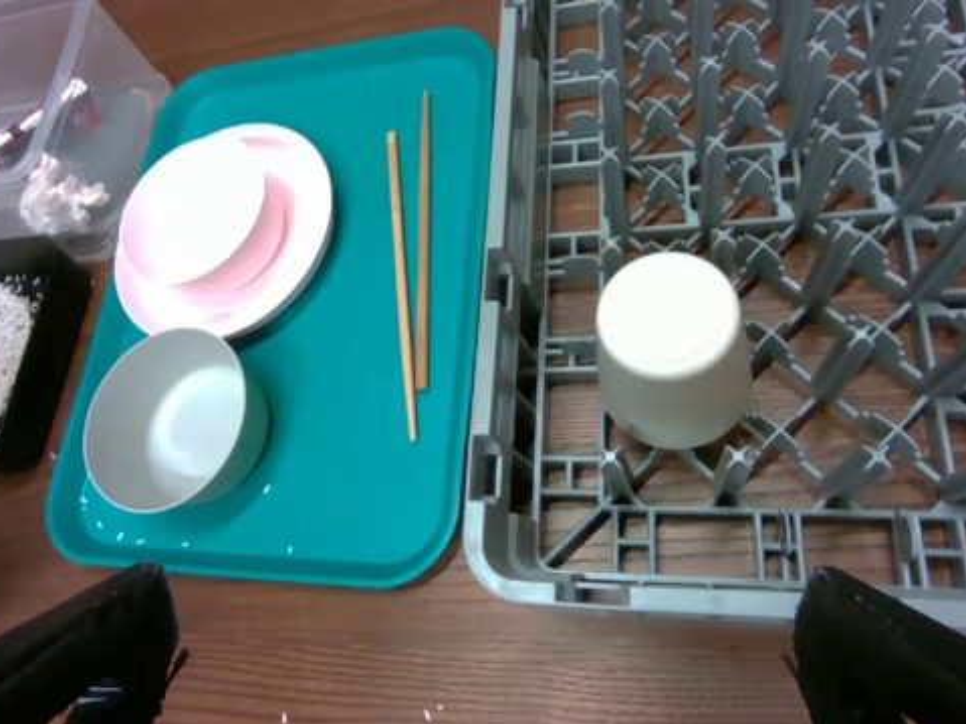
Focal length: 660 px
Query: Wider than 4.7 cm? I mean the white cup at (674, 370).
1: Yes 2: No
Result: 1
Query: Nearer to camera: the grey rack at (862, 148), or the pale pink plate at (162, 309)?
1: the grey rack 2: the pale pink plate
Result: 1
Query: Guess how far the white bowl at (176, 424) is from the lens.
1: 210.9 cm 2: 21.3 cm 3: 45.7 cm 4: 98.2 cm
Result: 3
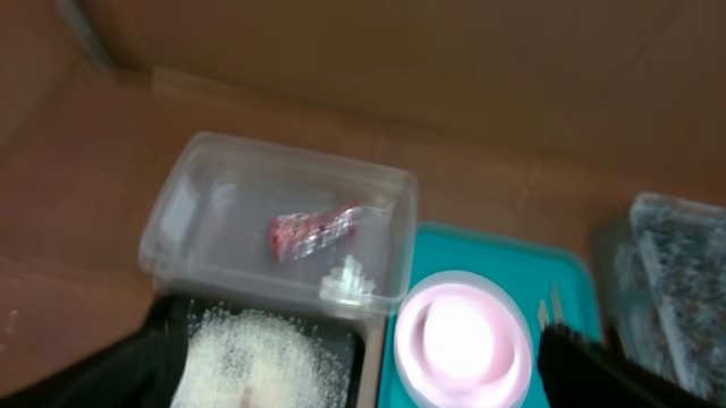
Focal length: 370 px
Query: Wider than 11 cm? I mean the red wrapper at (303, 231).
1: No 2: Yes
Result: 1
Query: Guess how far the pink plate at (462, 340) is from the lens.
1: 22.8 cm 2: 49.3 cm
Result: 2
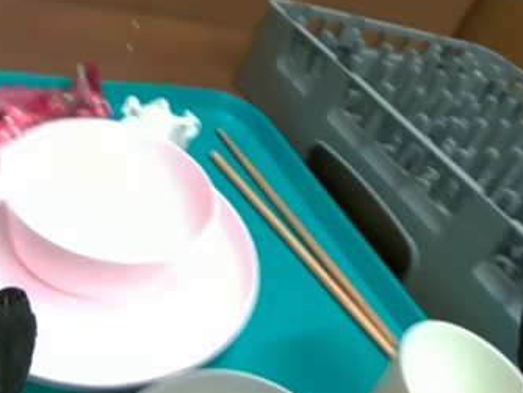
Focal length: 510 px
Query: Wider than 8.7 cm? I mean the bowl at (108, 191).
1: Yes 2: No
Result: 1
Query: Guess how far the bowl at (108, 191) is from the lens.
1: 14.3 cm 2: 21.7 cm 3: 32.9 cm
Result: 3
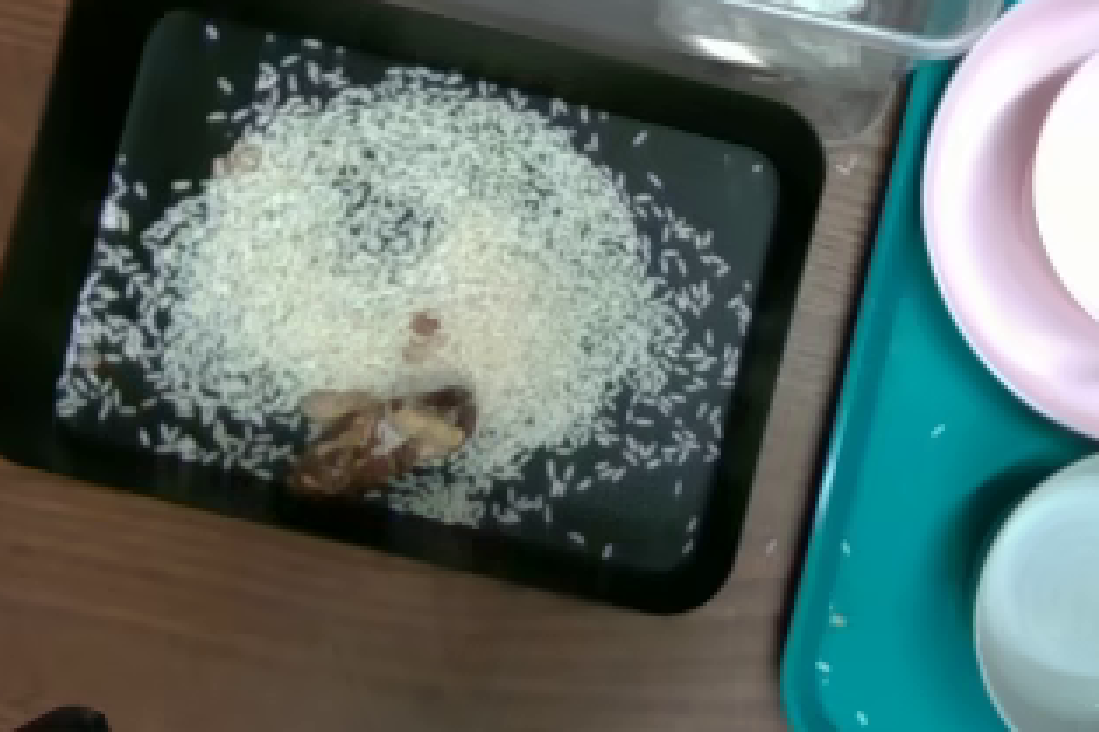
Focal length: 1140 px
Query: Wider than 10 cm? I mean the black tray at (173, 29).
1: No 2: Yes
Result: 2
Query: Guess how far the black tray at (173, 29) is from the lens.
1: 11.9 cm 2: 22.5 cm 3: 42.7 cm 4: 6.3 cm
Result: 3
